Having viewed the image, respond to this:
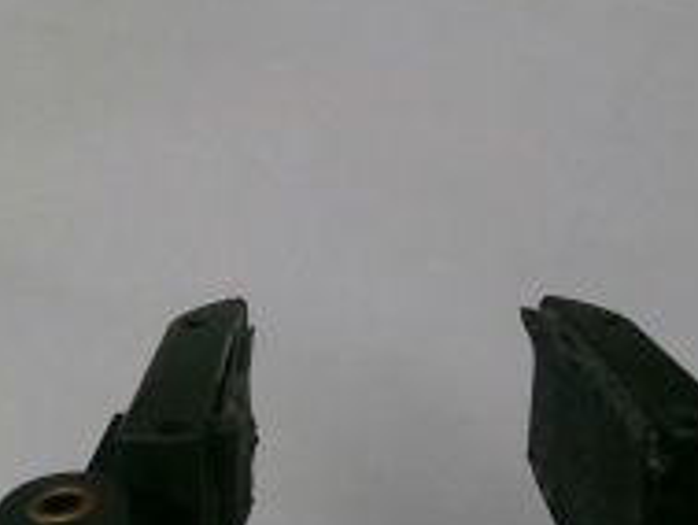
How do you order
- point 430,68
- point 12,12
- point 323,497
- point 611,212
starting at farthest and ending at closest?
1. point 12,12
2. point 430,68
3. point 611,212
4. point 323,497

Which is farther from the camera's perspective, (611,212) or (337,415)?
(611,212)

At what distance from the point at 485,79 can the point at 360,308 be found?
10.4cm

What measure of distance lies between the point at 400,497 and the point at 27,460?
9.1 centimetres

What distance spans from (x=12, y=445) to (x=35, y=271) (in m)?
0.056

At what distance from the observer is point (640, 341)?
0.089 meters

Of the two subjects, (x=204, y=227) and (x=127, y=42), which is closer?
(x=204, y=227)

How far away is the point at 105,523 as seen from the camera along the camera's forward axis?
66mm

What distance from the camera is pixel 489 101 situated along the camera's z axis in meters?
0.269

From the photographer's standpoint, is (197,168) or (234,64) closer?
(197,168)

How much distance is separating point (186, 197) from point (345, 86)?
0.227ft

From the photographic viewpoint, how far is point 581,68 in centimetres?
27.8

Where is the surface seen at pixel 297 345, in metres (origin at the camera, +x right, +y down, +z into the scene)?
(-0.014, 0.022, 0.209)

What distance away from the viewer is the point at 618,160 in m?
0.249

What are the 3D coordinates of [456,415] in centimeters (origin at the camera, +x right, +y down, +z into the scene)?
(2.6, 3.7, 19.5)

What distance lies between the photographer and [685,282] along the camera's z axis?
0.220m

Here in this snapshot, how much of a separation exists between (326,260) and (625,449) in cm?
15.6

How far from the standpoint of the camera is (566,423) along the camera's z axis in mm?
91

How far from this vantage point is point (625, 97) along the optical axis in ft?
0.881

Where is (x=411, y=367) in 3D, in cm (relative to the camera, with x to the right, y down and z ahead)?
(1.6, 2.7, 20.4)

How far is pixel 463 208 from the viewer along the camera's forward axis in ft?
0.782

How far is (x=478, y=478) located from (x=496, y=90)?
0.140 meters

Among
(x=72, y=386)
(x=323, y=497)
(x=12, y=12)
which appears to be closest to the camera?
(x=323, y=497)
